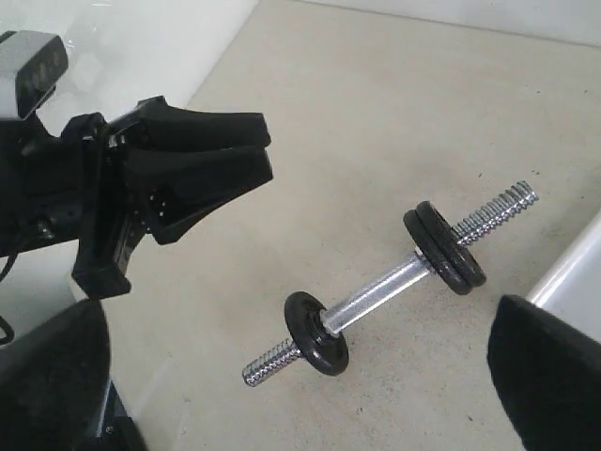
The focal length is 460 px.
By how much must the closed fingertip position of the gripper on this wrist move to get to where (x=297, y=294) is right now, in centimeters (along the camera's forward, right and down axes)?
(39.3, -0.1, 6.8)

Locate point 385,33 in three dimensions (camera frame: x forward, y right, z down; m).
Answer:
(0.720, 0.134, -0.265)

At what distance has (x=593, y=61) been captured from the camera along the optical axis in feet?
1.65

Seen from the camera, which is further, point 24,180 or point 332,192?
point 332,192

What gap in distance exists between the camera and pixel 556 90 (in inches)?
20.13

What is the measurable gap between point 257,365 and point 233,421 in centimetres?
10.3

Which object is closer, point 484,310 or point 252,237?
point 484,310

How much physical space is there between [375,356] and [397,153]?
0.840 feet

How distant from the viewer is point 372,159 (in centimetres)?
62.5

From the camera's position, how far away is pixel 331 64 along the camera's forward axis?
76.7 cm

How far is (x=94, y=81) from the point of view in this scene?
2.721 ft

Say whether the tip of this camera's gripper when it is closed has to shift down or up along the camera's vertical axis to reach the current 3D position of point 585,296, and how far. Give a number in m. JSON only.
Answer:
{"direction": "down", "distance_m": 0.049}

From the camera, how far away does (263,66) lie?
0.89 meters

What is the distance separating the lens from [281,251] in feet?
2.13

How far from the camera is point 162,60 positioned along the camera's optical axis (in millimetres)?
896

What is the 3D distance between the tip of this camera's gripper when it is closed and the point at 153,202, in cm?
15.7

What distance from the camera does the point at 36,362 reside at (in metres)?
0.09

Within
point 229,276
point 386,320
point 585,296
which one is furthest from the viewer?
point 229,276

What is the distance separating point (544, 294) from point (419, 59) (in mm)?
369

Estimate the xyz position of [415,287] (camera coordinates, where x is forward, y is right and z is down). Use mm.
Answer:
(507, 127, 91)

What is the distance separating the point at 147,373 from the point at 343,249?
0.36 meters

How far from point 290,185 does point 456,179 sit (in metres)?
0.25

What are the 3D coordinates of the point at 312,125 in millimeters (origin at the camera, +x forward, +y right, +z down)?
(729, 21, -125)

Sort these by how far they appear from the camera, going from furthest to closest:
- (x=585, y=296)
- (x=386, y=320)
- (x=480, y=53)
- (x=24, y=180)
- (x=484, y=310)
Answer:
1. (x=480, y=53)
2. (x=386, y=320)
3. (x=484, y=310)
4. (x=585, y=296)
5. (x=24, y=180)

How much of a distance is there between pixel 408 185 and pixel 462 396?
0.24 metres

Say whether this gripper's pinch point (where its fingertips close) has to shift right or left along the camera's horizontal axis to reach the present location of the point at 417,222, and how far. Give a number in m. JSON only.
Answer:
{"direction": "right", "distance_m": 0.114}

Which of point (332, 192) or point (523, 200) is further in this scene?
point (332, 192)
